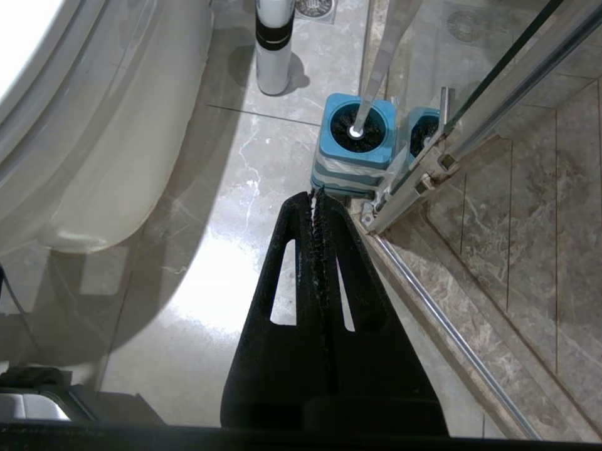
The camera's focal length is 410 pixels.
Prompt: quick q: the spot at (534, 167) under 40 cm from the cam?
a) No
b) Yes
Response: a)

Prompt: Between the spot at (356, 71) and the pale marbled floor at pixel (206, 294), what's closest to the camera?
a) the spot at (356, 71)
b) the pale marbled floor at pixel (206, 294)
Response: b)

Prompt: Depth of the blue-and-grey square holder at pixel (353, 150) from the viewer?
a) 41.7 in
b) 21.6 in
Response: b)

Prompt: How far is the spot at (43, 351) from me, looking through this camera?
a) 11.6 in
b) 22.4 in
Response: b)

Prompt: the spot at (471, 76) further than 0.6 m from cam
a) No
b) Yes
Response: a)

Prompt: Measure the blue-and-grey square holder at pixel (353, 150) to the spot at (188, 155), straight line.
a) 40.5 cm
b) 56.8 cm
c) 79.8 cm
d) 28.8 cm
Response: d)

